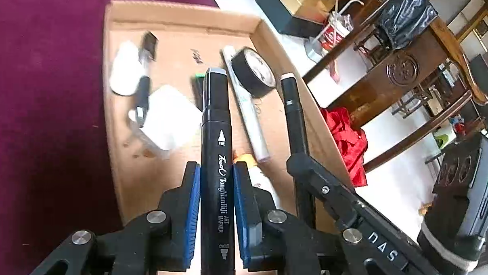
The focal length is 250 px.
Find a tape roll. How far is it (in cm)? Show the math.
Position in the image: (253, 72)
Opposite edges: (237, 52), (268, 92)
Span in pixels = sqrt((268 - 237)^2 + (92 - 52)^2) = 51 px
Real span ≈ 5.5 cm
Depth = focal length * real span / span in pixels = 250 * 5.5 / 51 = 27.0 cm
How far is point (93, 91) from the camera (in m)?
0.216
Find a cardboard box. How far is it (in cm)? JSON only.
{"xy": [188, 32], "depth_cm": 30.5}
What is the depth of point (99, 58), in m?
0.240
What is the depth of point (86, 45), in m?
0.242
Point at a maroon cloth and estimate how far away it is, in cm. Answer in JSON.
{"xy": [11, 171], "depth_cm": 14.3}
